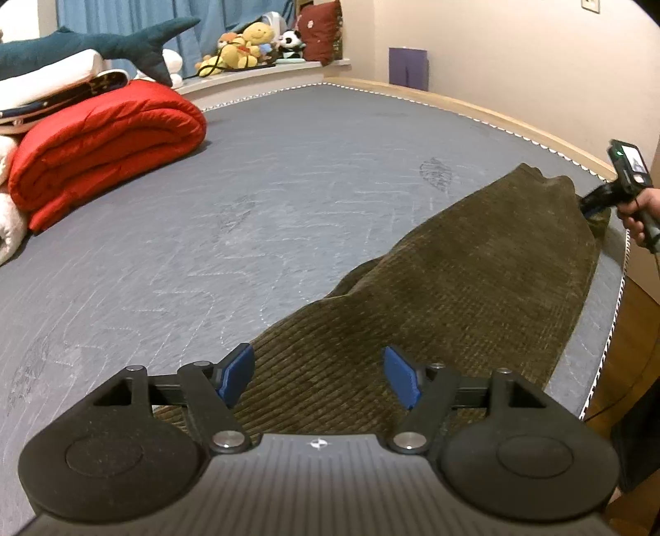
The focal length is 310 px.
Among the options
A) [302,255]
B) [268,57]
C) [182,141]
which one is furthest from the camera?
[268,57]

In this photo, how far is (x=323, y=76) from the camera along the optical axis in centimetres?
136.6

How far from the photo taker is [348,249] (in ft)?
1.36

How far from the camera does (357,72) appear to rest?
1449 millimetres

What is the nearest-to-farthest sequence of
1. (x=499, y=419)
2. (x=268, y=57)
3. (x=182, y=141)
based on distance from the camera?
(x=499, y=419) < (x=182, y=141) < (x=268, y=57)

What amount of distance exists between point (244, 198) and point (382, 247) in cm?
27.2

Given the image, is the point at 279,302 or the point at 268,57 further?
the point at 268,57

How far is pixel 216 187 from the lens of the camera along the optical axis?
584 millimetres

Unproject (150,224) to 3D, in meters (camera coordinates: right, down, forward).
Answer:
(-0.312, -0.092, 0.505)

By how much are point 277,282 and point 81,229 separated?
1.662ft

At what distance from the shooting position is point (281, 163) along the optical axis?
641 millimetres

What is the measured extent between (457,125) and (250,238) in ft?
2.59

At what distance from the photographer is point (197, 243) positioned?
44.8cm

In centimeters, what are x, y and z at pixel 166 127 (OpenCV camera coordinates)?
(-38.7, -37.4, 64.6)

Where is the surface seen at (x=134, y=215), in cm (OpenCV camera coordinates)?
(-37.7, -12.2, 54.0)

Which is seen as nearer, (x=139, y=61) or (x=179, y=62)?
(x=139, y=61)

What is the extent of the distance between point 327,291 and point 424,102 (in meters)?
1.04

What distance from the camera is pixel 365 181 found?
1.836 feet

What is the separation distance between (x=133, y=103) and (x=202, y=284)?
53.7cm

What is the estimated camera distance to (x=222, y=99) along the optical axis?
45.87 inches

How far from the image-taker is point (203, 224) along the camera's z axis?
48.6cm

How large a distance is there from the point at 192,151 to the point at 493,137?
899 mm

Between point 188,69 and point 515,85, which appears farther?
point 188,69
